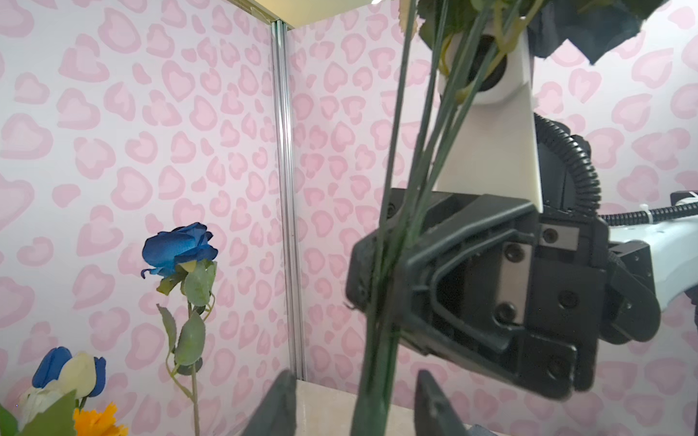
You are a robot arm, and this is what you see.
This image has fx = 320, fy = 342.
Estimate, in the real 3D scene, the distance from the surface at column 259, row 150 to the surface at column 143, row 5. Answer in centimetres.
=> Approximately 36.7 centimeters
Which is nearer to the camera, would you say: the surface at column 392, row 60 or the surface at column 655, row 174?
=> The surface at column 655, row 174
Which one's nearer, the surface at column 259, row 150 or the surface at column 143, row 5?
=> The surface at column 143, row 5
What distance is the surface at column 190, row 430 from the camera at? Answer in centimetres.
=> Approximately 67.9 centimeters
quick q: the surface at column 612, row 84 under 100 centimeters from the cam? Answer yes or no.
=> Yes
